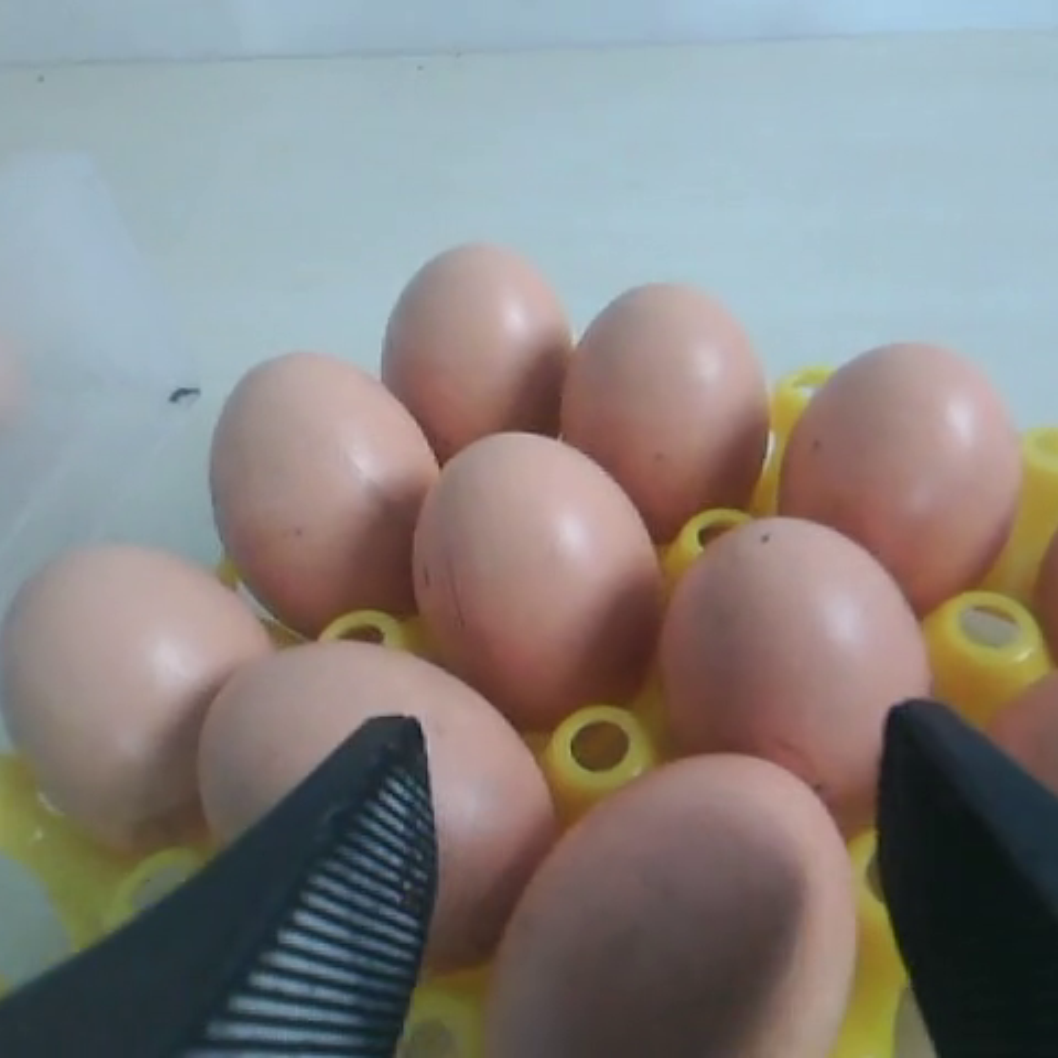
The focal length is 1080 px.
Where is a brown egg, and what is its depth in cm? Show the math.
Pixel: (679, 940)
Endpoints: (519, 908), (851, 908)
Size in pixels = 851 - 519 = 332 px
True size: about 4.2 cm
Depth = focal length * true size / size in pixels = 1080 * 4.2 / 332 = 13.7 cm
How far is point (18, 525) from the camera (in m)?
0.269
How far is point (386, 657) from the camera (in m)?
0.163
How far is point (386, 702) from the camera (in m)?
0.154
